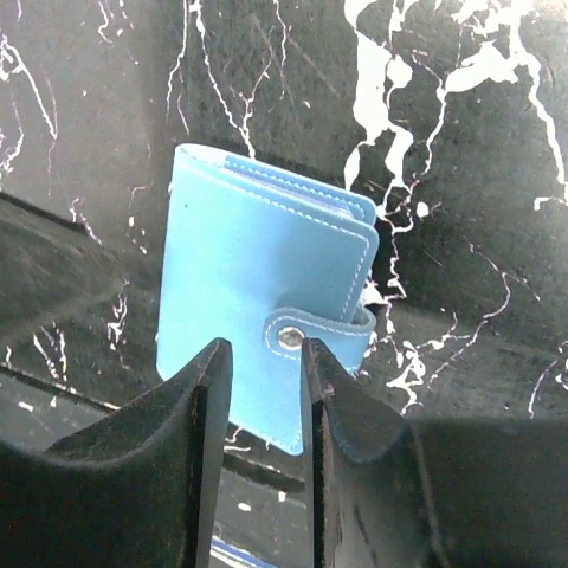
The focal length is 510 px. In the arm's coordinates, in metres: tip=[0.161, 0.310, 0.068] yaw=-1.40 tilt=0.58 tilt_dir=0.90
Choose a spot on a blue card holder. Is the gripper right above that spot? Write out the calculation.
Blue card holder: at (272, 239)
Where the gripper would land: (305, 299)
Offset right in the picture ≈ -0.012 m
Offset up in the picture ≈ 0.020 m
Picture right, in the arm's axes = (cos(yaw), sin(yaw)) = (cos(-1.40), sin(-1.40)) = (0.170, -0.985)
Picture up, in the arm's axes = (-sin(yaw), cos(yaw)) = (0.985, 0.170)
Move = offset right × picture right + offset up × picture up = -0.012 × (0.170, -0.985) + 0.020 × (0.985, 0.170) = (0.018, 0.015) m
New position = tip + move = (0.161, 0.310) + (0.018, 0.015) = (0.179, 0.325) m
Distance to move = √(0.018² + 0.015²) = 0.023 m
Lined up (within 0.02 m)? 0.023 ≥ 0.02, so no
